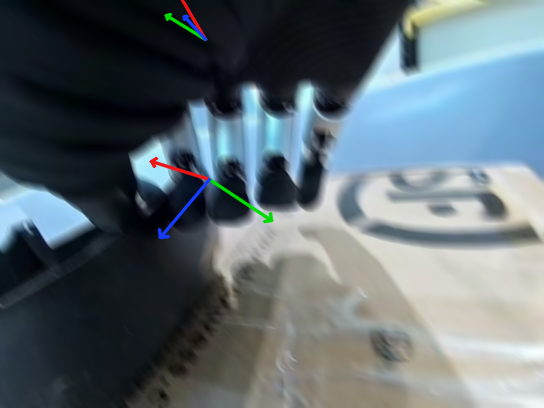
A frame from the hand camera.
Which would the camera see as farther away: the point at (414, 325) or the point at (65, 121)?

point at (414, 325)

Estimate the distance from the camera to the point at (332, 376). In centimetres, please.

8.9

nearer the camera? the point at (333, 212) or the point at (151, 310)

point at (151, 310)

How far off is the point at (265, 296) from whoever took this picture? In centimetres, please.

12.4

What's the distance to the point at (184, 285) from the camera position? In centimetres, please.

12.1

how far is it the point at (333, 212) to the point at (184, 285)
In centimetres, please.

10.5

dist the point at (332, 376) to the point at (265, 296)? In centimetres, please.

4.4

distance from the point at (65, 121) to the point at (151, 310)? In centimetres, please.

7.8

